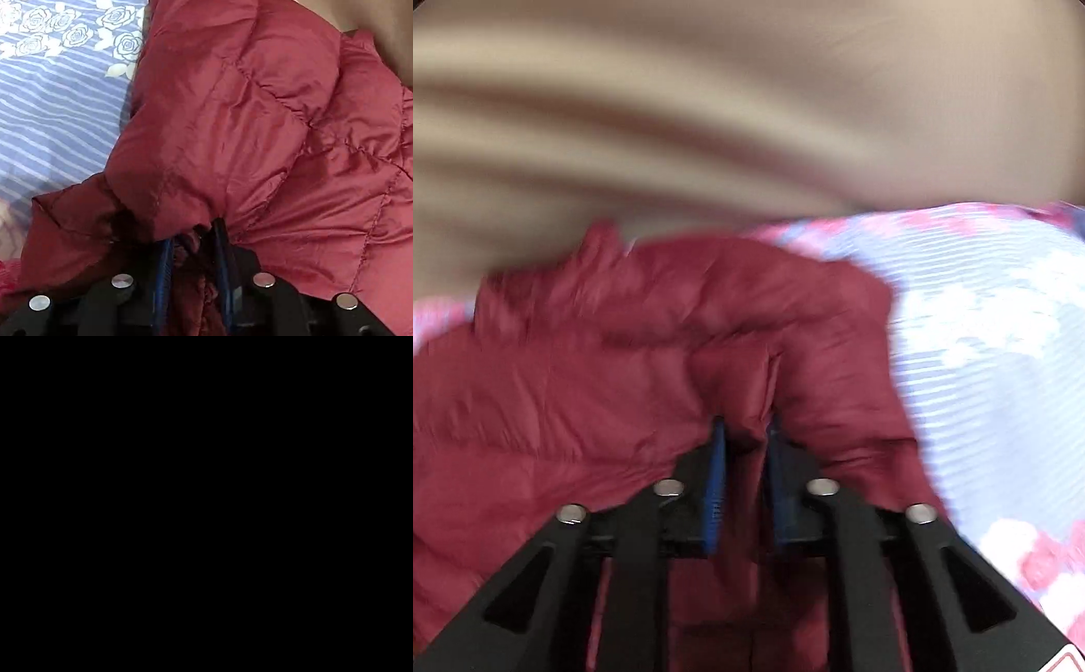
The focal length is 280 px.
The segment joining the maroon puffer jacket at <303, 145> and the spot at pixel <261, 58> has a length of 5cm.
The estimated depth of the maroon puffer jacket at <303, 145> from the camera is 14cm.
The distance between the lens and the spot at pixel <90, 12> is 15cm.
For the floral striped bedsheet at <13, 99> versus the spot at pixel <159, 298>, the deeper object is the floral striped bedsheet at <13, 99>.
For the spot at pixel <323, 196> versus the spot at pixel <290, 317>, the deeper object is the spot at pixel <323, 196>.
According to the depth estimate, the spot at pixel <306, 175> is 13cm from the camera.
